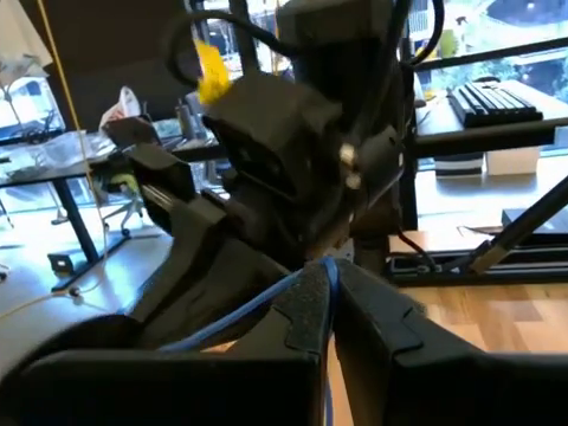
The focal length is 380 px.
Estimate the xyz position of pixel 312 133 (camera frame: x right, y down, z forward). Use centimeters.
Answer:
(1.3, -3.6, 17.5)

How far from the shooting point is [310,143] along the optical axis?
0.582 feet

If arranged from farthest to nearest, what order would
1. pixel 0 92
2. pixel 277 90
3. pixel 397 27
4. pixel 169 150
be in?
pixel 0 92, pixel 169 150, pixel 397 27, pixel 277 90

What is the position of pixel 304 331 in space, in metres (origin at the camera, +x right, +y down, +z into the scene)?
(0.004, 0.020, 0.066)

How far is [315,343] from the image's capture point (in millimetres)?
62

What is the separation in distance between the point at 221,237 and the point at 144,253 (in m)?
3.010

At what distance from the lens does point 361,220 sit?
1.766ft

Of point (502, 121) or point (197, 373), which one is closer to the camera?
point (197, 373)

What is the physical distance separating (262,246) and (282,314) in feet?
0.420

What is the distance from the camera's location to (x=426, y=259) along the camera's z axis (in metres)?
0.585

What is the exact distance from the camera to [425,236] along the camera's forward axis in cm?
69.4

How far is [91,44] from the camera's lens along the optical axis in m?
3.288

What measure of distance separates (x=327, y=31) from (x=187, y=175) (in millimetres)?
115

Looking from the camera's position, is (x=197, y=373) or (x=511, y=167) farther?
(x=511, y=167)

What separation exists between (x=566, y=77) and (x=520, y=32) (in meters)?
0.524

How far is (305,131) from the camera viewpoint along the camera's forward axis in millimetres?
176

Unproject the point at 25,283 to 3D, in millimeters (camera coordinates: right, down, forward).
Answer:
(-1954, 533, 2883)

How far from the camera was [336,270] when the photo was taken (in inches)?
3.81

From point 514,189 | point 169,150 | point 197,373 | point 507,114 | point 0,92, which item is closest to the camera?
point 197,373

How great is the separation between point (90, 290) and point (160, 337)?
2.773 meters

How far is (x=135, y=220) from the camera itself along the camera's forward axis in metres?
3.560

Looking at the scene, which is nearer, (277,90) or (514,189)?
(277,90)

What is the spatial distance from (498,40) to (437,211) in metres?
1.416
